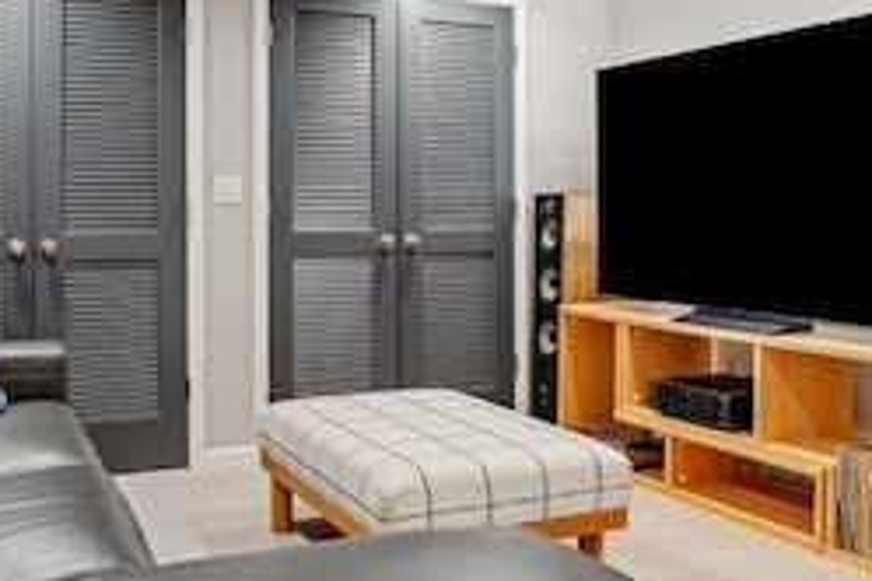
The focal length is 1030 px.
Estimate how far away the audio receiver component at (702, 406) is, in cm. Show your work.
Edge pixels: (650, 400), (753, 403)
Actual size ~ 38.0 cm
Apparent size = sqrt((753 - 650)**2 + (403 - 400)**2) = 103 px
Depth = focal length * actual size / apparent size = 1030 * 38.0 / 103 = 380.0 cm
